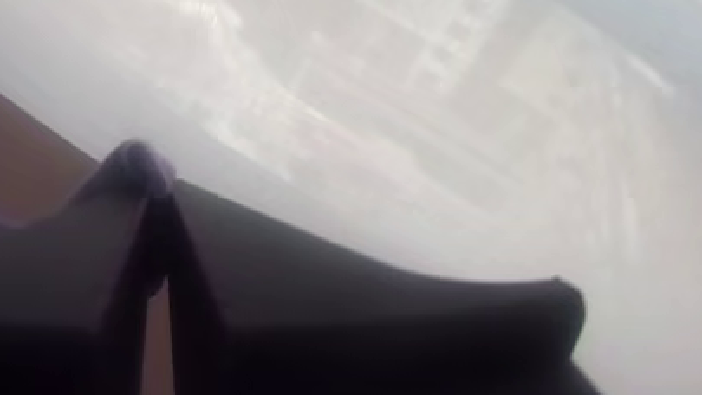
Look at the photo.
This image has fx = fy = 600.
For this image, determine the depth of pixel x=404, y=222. The camera is 57.0 centimeters from pixel x=404, y=222.
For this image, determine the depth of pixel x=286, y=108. The camera is 52.7 centimeters from pixel x=286, y=108.
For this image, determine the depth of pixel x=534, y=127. The camera is 47.2 centimeters from pixel x=534, y=127.
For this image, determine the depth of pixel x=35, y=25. The camera is 54.5 centimeters from pixel x=35, y=25.
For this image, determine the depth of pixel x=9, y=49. The camera is 58.0 centimeters from pixel x=9, y=49.
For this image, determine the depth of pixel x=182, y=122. The camera is 57.2 centimeters from pixel x=182, y=122.
